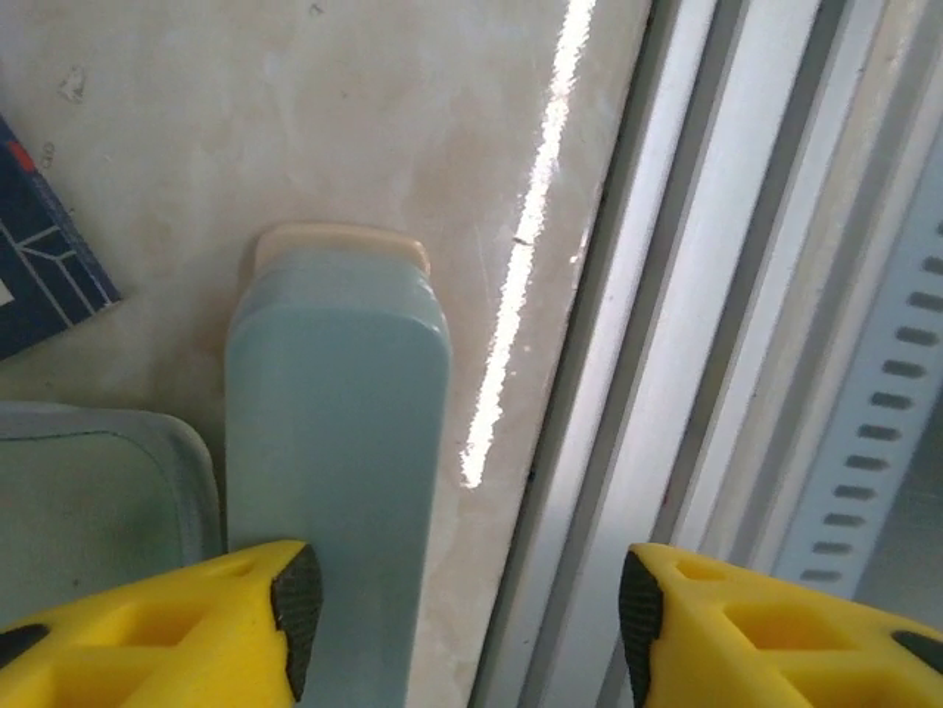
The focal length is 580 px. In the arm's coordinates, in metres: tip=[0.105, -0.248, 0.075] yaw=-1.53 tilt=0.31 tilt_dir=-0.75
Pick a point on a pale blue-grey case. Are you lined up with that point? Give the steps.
Pale blue-grey case: at (341, 444)
Going straight down, the gripper lands at: (410, 428)
Error right in the picture ~ -0.019 m
Error up in the picture ~ 0.021 m (as if seen from straight overhead; perspective puts the point's pixel below the landing spot)
Picture right, in the arm's axes = (cos(yaw), sin(yaw)) = (cos(-1.53), sin(-1.53)) = (0.041, -0.999)
Picture up, in the arm's axes = (-sin(yaw), cos(yaw)) = (0.999, 0.041)
Move = error right * picture right + error up * picture up = -0.019 * (0.041, -0.999) + 0.021 * (0.999, 0.041) = (0.020, 0.020) m
Goal = tip + move = (0.105, -0.248) + (0.020, 0.020) = (0.125, -0.228) m
Distance to move = sqrt(0.020**2 + 0.020**2) = 0.028 m
Lined up (within 0.02 m)? 0.028 >= 0.02, so no
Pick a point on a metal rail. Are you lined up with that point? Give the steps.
Metal rail: at (693, 370)
Going straight down, the gripper lands at: (410, 428)
Error right in the picture ~ 0.084 m
Error up in the picture ~ 0.012 m
Picture right, in the arm's axes = (cos(yaw), sin(yaw)) = (cos(-1.53), sin(-1.53)) = (0.041, -0.999)
Picture up, in the arm's axes = (-sin(yaw), cos(yaw)) = (0.999, 0.041)
Move = error right * picture right + error up * picture up = 0.084 * (0.041, -0.999) + 0.012 * (0.999, 0.041) = (0.015, -0.083) m
Goal = tip + move = (0.105, -0.248) + (0.015, -0.083) = (0.120, -0.331) m
Distance to move = sqrt(0.015**2 + (-0.083)**2) = 0.084 m
Lined up (within 0.02 m)? 0.084 >= 0.02, so no
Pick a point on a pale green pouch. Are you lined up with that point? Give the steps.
Pale green pouch: at (89, 503)
Going straight down, the gripper lands at: (410, 428)
Error right in the picture ~ -0.081 m
Error up in the picture ~ -0.012 m
Picture right, in the arm's axes = (cos(yaw), sin(yaw)) = (cos(-1.53), sin(-1.53)) = (0.041, -0.999)
Picture up, in the arm's axes = (-sin(yaw), cos(yaw)) = (0.999, 0.041)
Move = error right * picture right + error up * picture up = -0.081 * (0.041, -0.999) + (-0.012) * (0.999, 0.041) = (-0.015, 0.080) m
Goal = tip + move = (0.105, -0.248) + (-0.015, 0.080) = (0.090, -0.168) m
Distance to move = sqrt((-0.015)**2 + 0.080**2) = 0.081 m
Lined up (within 0.02 m)? 0.081 >= 0.02, so no
